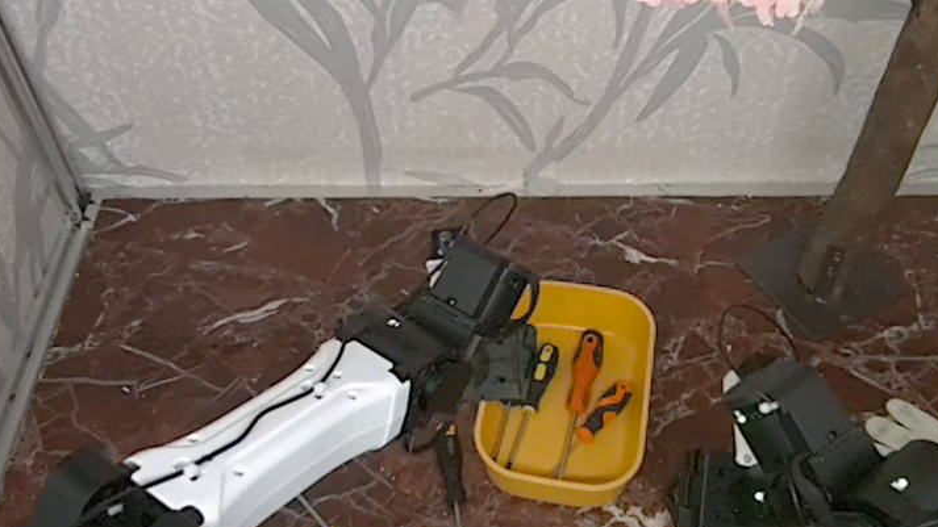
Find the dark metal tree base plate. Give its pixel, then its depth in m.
(883, 296), 1.126 m
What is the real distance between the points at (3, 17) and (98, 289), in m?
0.315
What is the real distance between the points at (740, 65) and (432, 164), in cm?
39.8
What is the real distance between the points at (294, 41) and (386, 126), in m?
0.156
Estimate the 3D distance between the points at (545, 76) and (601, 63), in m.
0.068
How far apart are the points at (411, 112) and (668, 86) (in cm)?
31.2
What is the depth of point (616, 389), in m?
1.020
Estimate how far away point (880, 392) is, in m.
1.047
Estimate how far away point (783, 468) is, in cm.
64.1
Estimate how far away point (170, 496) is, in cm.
48.5
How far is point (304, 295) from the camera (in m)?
1.129
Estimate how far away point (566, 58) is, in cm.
112.5
